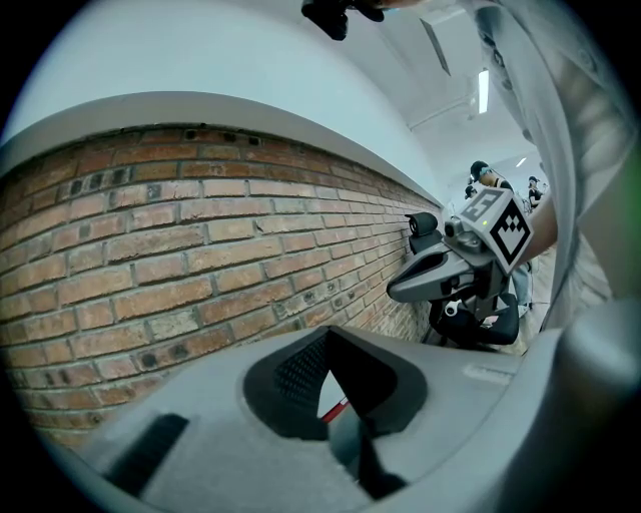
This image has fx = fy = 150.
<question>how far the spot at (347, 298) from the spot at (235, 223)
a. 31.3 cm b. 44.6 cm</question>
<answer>b</answer>
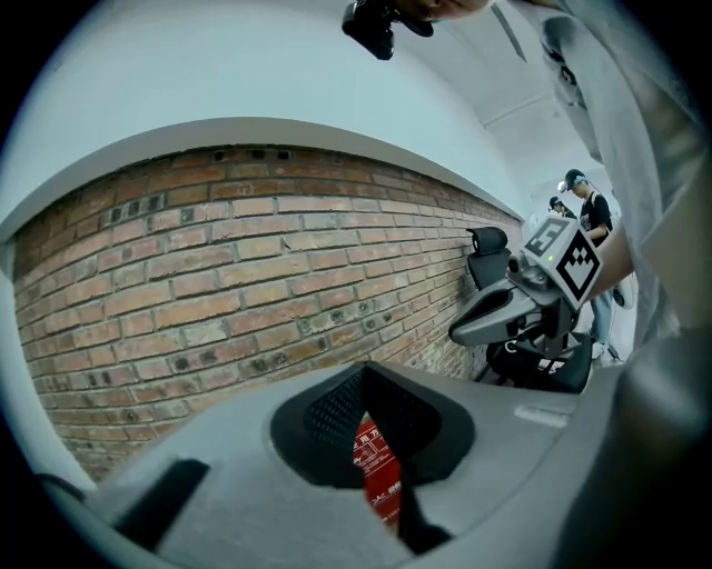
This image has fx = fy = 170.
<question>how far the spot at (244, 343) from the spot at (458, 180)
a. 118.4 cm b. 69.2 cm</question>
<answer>a</answer>
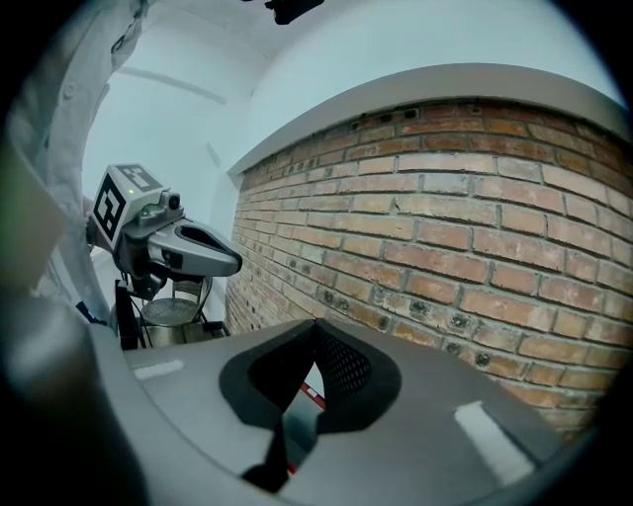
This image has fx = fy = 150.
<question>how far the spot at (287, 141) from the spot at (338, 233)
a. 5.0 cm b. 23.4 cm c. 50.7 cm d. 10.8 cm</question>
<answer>c</answer>
